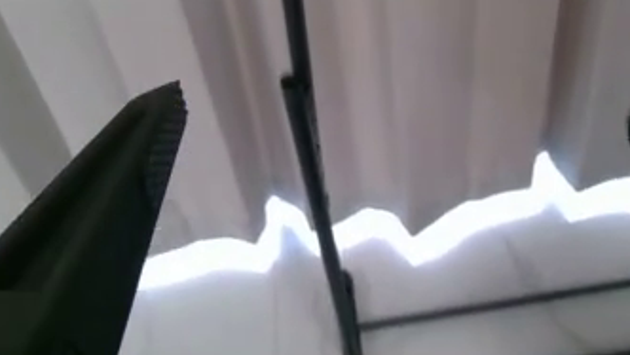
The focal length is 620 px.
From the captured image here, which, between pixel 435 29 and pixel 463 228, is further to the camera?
pixel 463 228

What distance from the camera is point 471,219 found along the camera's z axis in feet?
4.469

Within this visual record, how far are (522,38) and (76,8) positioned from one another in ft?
2.511

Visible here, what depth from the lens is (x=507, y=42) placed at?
1.077 m

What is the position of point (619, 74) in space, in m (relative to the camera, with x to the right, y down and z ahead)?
(0.585, -0.195, 1.127)

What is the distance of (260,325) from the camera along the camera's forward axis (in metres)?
1.257

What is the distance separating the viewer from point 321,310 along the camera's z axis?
1.265 metres

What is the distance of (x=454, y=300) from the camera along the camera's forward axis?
1252 mm

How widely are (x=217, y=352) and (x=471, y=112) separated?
673 mm

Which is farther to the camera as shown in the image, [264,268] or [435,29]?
[264,268]

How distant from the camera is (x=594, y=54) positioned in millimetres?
1088

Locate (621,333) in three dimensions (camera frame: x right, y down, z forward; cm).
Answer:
(59.5, 30.3, 117.9)

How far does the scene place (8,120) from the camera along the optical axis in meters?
1.183

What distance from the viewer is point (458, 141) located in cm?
124.4

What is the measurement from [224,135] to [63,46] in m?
0.327

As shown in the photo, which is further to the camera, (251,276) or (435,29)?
(251,276)

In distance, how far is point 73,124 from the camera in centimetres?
119.2

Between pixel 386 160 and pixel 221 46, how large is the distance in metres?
0.417

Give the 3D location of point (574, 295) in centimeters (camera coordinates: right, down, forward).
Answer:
(52.5, 23.9, 123.3)

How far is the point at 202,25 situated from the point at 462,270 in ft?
2.350

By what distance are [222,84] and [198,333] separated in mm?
489
